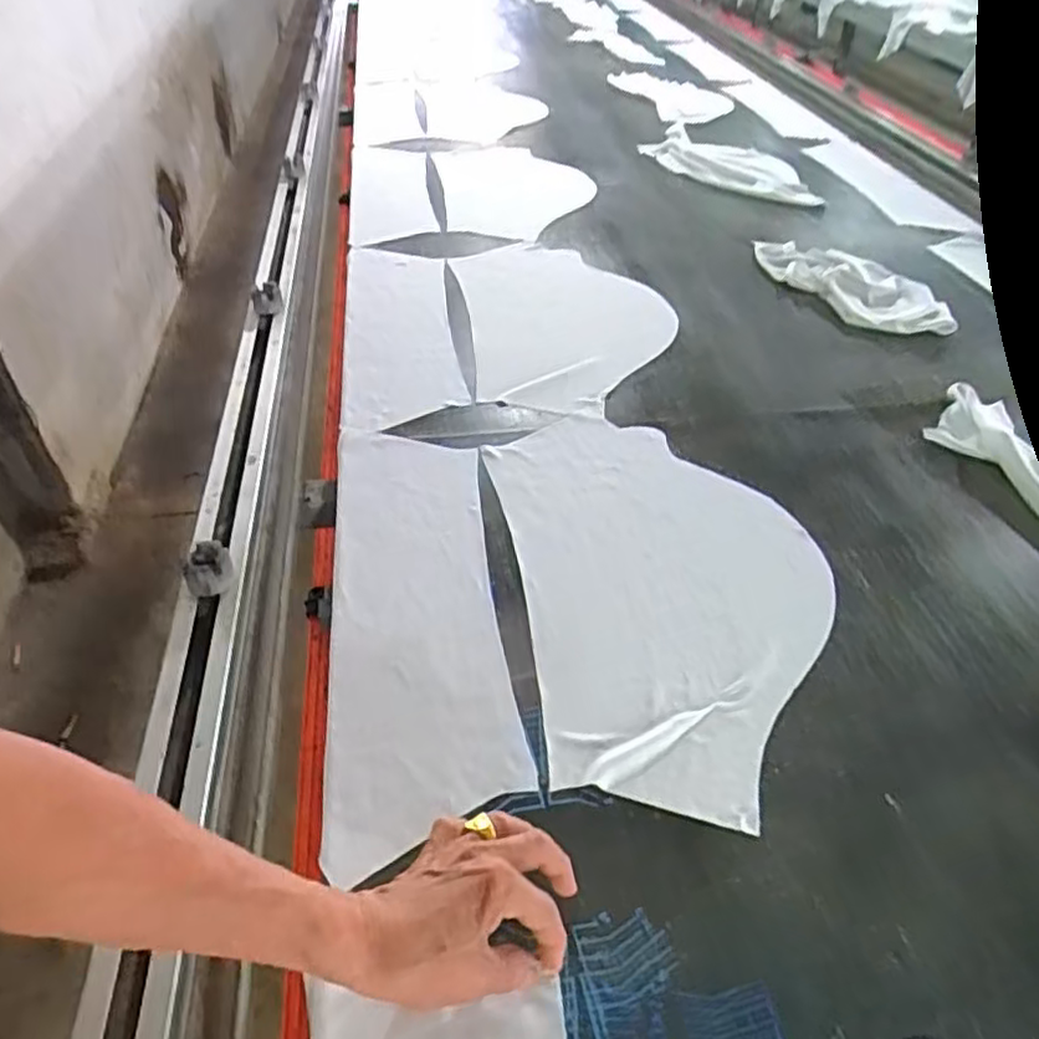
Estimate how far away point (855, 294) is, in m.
1.214
